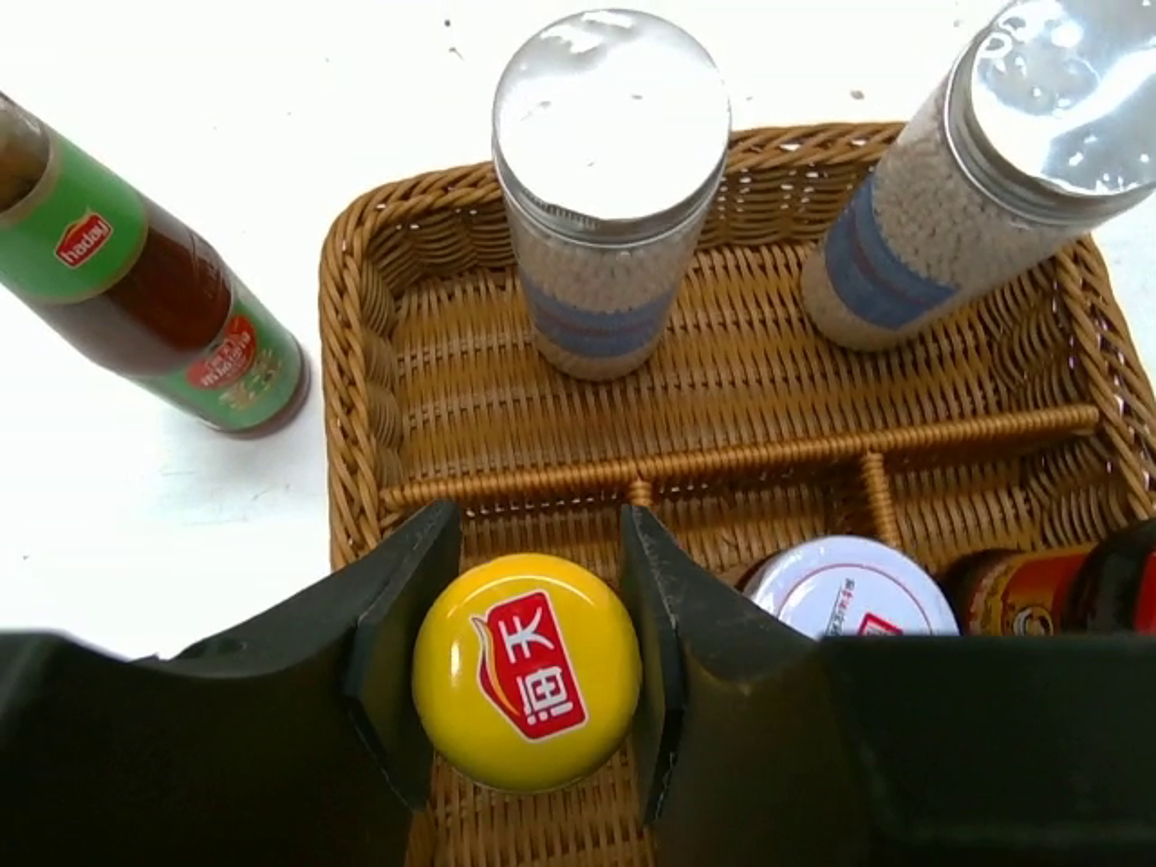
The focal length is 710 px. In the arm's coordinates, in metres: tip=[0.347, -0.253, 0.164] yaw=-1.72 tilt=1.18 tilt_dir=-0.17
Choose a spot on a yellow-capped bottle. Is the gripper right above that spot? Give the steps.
Yellow-capped bottle: pixel (526, 674)
Going straight down, the gripper lands at: (532, 586)
Offset right in the picture: about -0.002 m
Offset up in the picture: about -0.030 m
Picture right, in the arm's axes = (cos(yaw), sin(yaw)) = (cos(-1.72), sin(-1.72)) = (-0.149, -0.989)
Picture up, in the arm's axes = (-sin(yaw), cos(yaw)) = (0.989, -0.149)
Move = offset right * picture right + offset up * picture up = -0.002 * (-0.149, -0.989) + (-0.030) * (0.989, -0.149) = (-0.029, 0.006) m
Target = tip + move = (0.347, -0.253) + (-0.029, 0.006) = (0.318, -0.247) m
Distance to move = sqrt((-0.029)^2 + 0.006^2) = 0.030 m
Lined up (within 0.02 m)? 0.030 >= 0.02, so no
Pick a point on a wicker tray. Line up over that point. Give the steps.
Wicker tray: pixel (363, 345)
Going straight down, the gripper lands at: (532, 586)
Offset right in the picture: about -0.065 m
Offset up in the picture: about 0.082 m
Picture right, in the arm's axes = (cos(yaw), sin(yaw)) = (cos(-1.72), sin(-1.72)) = (-0.149, -0.989)
Picture up, in the arm's axes = (-sin(yaw), cos(yaw)) = (0.989, -0.149)
Move = offset right * picture right + offset up * picture up = -0.065 * (-0.149, -0.989) + 0.082 * (0.989, -0.149) = (0.091, 0.052) m
Target = tip + move = (0.347, -0.253) + (0.091, 0.052) = (0.438, -0.201) m
Distance to move = sqrt(0.091^2 + 0.052^2) = 0.105 m
Lined up before the move (within 0.02 m)? 0.105 >= 0.02, so no
